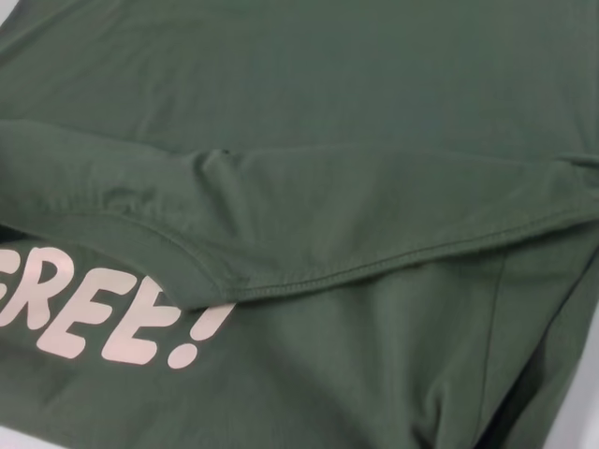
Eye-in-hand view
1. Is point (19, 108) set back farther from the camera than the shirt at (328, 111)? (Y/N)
Y
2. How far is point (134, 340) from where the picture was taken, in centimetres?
28
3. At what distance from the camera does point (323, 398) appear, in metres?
0.23
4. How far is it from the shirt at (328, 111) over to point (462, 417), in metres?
0.20
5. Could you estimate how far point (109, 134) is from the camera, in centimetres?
40
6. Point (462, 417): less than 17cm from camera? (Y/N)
N
